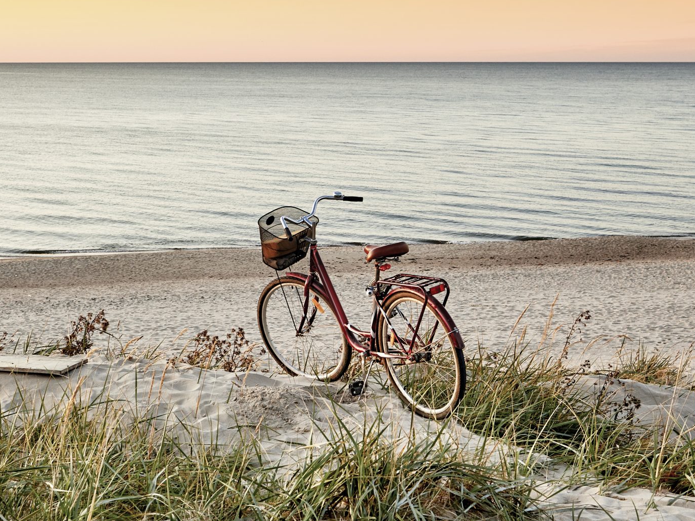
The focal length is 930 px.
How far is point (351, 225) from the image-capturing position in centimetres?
2321

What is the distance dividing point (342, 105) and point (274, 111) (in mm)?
10511

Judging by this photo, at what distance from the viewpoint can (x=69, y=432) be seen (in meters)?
5.07

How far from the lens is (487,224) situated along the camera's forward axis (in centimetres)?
2294

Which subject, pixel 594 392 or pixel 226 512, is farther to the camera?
pixel 594 392

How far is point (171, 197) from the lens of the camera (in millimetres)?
26637

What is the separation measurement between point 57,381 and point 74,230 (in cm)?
1601

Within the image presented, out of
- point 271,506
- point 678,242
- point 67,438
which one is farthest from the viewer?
point 678,242

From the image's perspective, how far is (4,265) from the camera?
17.5 meters

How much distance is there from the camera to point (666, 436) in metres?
5.57

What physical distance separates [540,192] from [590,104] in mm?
52580

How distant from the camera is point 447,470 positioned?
4.55 m

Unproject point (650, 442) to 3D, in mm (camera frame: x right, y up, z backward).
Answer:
(1765, -1065, -5572)

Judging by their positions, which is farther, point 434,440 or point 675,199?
point 675,199

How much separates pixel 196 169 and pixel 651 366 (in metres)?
26.6

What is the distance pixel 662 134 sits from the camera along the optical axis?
48.8 m

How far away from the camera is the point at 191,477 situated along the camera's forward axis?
4.64m

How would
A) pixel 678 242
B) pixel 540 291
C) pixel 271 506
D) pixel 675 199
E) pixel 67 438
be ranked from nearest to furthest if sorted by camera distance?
pixel 271 506
pixel 67 438
pixel 540 291
pixel 678 242
pixel 675 199

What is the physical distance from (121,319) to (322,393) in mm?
6519

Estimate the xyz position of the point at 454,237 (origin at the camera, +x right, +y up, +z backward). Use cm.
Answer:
(239, 51, -2122)

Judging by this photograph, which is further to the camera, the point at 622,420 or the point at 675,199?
the point at 675,199

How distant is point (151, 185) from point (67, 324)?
57.0 ft

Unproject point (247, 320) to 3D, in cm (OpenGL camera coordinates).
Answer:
(-134, -80, -1239)
